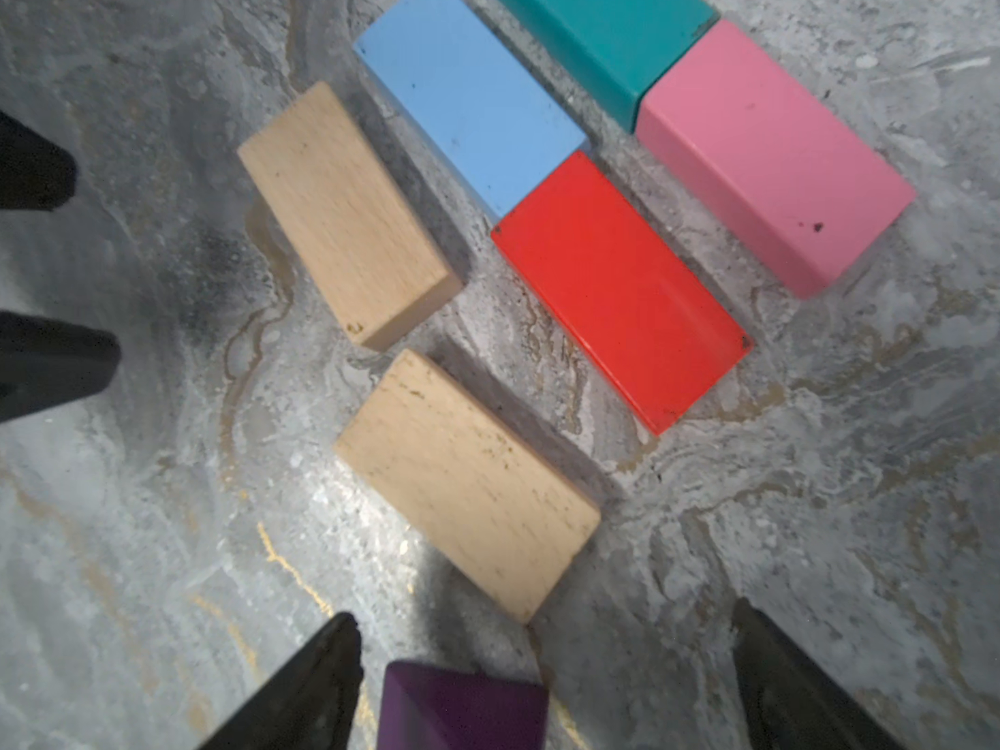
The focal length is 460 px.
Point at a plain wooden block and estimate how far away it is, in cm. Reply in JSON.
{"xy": [355, 232], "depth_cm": 11.1}
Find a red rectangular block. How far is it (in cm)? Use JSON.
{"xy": [623, 295], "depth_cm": 10.6}
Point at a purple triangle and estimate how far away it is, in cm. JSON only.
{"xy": [460, 735], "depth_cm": 9.3}
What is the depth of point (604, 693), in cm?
11.0
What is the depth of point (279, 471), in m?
0.120
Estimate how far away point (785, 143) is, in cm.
10.7
